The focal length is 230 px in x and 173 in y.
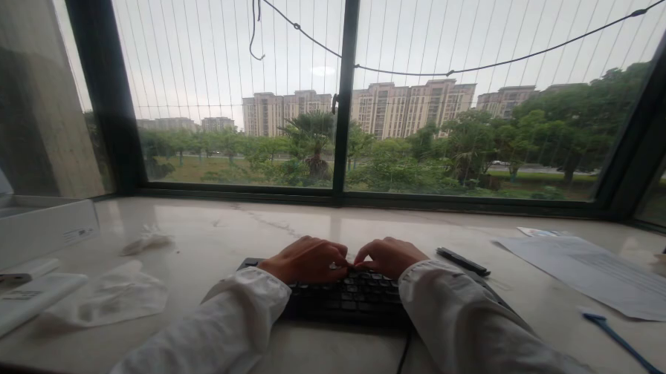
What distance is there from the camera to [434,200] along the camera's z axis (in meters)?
0.910

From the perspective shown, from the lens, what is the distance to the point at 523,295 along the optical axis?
398mm

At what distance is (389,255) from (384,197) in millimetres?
592

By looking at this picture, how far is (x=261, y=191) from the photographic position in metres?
0.910

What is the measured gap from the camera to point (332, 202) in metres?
0.931

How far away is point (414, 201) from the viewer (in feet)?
3.000

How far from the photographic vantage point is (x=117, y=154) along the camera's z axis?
89.8 centimetres

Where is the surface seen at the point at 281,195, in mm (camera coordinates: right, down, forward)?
(-214, 44, 924)

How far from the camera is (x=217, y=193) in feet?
3.014

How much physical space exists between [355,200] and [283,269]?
633 mm

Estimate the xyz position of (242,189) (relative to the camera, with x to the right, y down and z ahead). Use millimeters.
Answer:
(-367, 16, 905)

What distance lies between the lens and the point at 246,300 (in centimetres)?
26.2

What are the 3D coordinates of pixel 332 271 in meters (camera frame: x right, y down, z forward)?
(-0.002, 0.178, 0.358)

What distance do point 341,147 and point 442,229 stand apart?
18.62 inches

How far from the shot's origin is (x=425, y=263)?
1.024ft

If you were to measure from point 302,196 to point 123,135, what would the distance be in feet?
2.613
